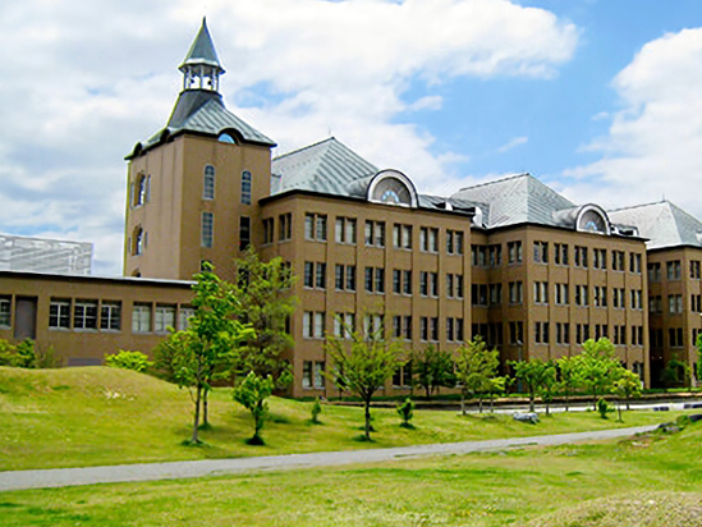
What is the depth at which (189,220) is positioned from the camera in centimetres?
5961

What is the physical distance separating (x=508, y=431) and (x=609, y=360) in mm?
28221

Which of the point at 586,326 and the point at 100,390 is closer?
the point at 100,390

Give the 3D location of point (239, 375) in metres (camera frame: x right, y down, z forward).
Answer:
(-5.98, 6.03, 49.77)

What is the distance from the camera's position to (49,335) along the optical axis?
50.7 metres

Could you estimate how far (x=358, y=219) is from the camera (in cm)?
6246

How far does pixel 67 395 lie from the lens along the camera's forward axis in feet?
111

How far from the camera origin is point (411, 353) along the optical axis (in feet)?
194

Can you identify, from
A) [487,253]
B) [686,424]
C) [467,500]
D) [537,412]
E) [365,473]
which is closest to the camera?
[467,500]

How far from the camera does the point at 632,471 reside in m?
22.1

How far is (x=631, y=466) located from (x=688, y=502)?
528 inches

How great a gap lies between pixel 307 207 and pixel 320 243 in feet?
8.41

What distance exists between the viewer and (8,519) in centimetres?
1522

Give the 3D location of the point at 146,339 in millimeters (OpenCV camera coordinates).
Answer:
(-11797, 4391, 53609)

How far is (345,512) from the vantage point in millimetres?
15440

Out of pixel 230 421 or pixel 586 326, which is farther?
pixel 586 326

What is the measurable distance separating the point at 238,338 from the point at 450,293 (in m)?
34.9

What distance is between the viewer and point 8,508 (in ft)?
54.8

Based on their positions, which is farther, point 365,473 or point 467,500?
point 365,473

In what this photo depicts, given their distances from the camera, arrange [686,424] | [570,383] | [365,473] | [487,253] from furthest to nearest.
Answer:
1. [487,253]
2. [570,383]
3. [686,424]
4. [365,473]

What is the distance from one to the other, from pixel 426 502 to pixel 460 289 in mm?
53170

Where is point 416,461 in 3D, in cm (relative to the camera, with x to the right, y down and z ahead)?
(189, 571, 2649)

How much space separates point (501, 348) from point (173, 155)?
3185cm
